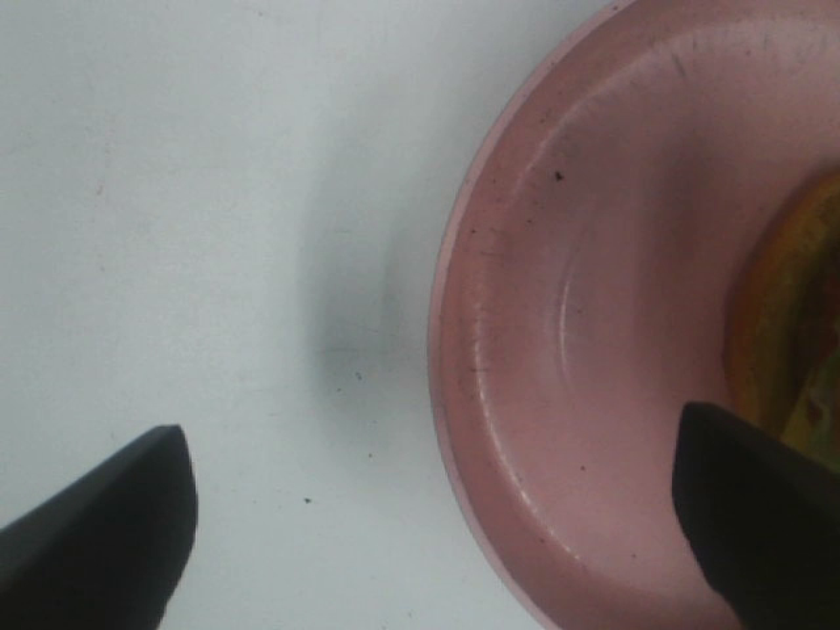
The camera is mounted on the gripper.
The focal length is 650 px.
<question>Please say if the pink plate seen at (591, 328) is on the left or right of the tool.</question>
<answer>It's right for the pink plate seen at (591, 328).</answer>
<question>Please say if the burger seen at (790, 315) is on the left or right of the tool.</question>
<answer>It's right for the burger seen at (790, 315).</answer>
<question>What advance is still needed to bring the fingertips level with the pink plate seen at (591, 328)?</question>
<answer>About 0.072 m, forward only.</answer>
